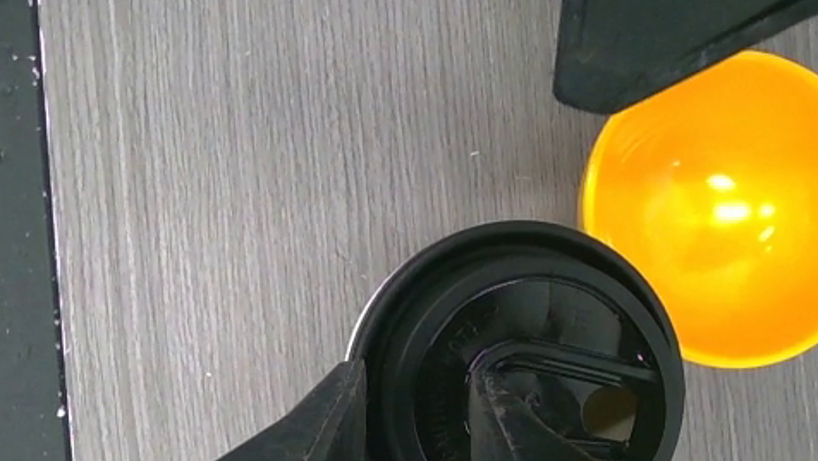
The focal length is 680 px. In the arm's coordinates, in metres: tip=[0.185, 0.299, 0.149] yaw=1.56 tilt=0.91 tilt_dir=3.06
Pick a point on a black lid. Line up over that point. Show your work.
Black lid: at (533, 301)
Where the gripper would land: (412, 383)
Offset right in the picture ≈ 0.029 m
Offset up in the picture ≈ 0.019 m
Picture right, in the arm's axes = (cos(yaw), sin(yaw)) = (cos(1.56), sin(1.56)) = (0.011, 1.000)
Picture up, in the arm's axes = (-sin(yaw), cos(yaw)) = (-1.000, 0.011)
Move = offset right · picture right + offset up · picture up = 0.029 · (0.011, 1.000) + 0.019 · (-1.000, 0.011) = (-0.019, 0.029) m
Target = tip + move = (0.185, 0.299) + (-0.019, 0.029) = (0.166, 0.328) m
Distance to move = √((-0.019)² + 0.029²) = 0.035 m
Already lined up (within 0.02 m)? 0.035 ≥ 0.02, so no
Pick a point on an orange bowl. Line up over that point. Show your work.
Orange bowl: at (736, 184)
Where the gripper would land: (412, 383)
Offset right in the picture ≈ 0.137 m
Offset up in the picture ≈ 0.070 m
Picture right, in the arm's axes = (cos(yaw), sin(yaw)) = (cos(1.56), sin(1.56)) = (0.011, 1.000)
Picture up, in the arm's axes = (-sin(yaw), cos(yaw)) = (-1.000, 0.011)
Move = offset right · picture right + offset up · picture up = 0.137 · (0.011, 1.000) + 0.070 · (-1.000, 0.011) = (-0.068, 0.138) m
Target = tip + move = (0.185, 0.299) + (-0.068, 0.138) = (0.117, 0.437) m
Distance to move = √((-0.068)² + 0.138²) = 0.154 m
Already lined up (within 0.02 m)? 0.154 ≥ 0.02, so no
